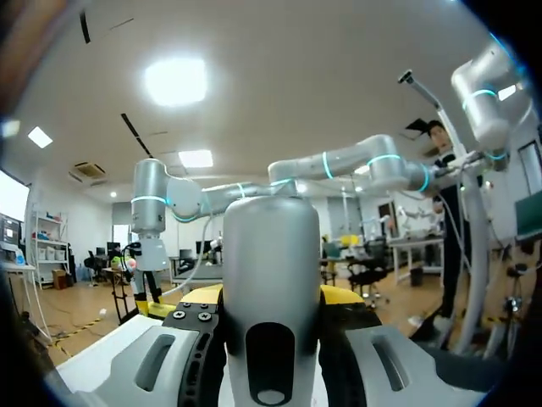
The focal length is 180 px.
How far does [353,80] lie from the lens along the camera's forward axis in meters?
1.540

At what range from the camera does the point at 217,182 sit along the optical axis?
161.75 inches

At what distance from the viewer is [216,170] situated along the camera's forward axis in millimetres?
3627

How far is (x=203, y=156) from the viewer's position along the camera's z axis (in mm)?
3011

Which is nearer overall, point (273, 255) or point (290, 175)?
point (273, 255)

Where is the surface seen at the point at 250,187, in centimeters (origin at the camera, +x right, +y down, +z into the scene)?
(-8.7, -7.7, 61.7)

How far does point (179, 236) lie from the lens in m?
4.448

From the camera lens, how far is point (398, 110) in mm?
1921

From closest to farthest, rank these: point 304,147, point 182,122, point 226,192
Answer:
1. point 226,192
2. point 182,122
3. point 304,147

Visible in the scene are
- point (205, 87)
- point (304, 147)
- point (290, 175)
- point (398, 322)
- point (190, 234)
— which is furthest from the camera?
point (190, 234)

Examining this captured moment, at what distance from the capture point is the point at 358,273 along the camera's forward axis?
214.5 cm

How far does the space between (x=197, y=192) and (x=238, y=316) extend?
0.446 meters

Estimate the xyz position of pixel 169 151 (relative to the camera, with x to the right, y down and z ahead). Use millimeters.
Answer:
(-1844, -1025, 2631)

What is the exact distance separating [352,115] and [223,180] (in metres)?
3.057

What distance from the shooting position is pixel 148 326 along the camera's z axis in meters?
0.335

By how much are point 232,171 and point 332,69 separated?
9.639 ft

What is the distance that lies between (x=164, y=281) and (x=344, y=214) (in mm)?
5599

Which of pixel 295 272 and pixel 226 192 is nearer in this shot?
pixel 295 272

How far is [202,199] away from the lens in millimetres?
486

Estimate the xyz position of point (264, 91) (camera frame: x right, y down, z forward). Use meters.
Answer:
(-0.124, -1.378, 1.771)

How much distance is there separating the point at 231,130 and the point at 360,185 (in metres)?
3.899

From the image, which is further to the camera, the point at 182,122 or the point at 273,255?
the point at 182,122

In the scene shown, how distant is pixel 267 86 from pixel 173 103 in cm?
115.7
